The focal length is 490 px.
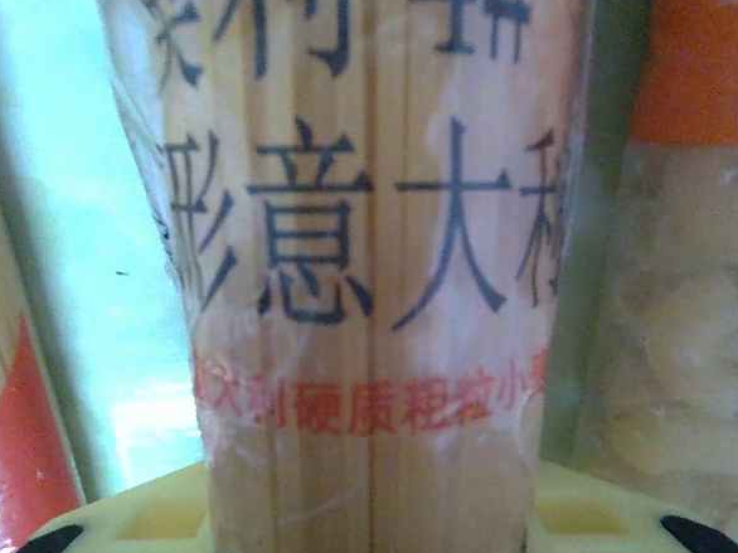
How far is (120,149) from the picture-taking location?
3.20 inches

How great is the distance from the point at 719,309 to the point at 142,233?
0.292 feet

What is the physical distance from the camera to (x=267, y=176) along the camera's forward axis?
4.9 cm

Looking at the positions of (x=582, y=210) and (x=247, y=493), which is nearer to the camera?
(x=247, y=493)

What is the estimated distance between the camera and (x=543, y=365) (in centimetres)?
6.3

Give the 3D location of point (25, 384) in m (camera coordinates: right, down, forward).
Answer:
(-0.059, 0.019, 0.082)

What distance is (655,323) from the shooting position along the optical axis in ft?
0.24

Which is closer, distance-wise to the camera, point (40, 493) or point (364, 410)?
point (364, 410)

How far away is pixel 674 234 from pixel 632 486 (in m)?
0.04

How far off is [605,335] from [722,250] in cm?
2.2

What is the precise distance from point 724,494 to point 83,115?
0.377 ft

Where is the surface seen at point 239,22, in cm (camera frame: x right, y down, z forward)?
(-1.2, -2.4, 4.6)

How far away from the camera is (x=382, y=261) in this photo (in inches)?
1.99

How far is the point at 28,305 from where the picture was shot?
85mm

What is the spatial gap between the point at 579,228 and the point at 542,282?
2.8cm

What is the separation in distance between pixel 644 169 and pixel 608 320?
0.02 meters

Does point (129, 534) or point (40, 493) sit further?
point (40, 493)

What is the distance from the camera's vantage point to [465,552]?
0.185 feet

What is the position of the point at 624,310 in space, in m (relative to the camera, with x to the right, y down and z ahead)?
(0.040, 0.005, 0.077)

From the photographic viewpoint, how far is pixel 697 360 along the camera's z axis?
69 mm

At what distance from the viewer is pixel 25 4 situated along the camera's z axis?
7.6 centimetres
